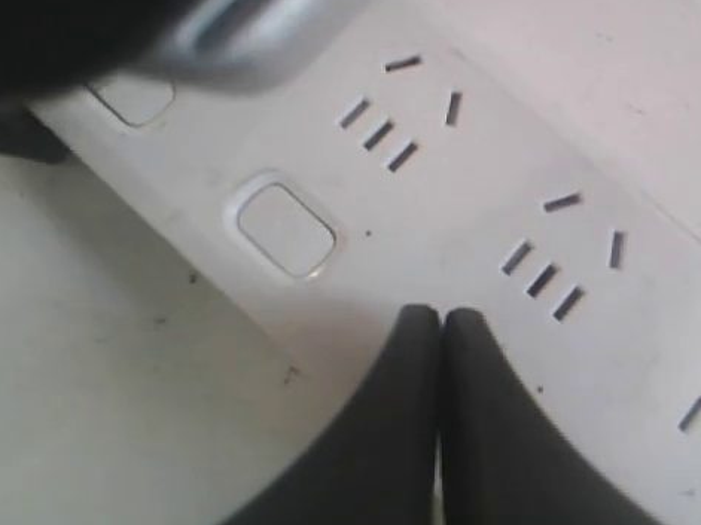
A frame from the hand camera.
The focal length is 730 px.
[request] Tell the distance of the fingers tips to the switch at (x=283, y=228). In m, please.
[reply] 0.045 metres
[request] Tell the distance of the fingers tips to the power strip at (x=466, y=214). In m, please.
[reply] 0.037 metres
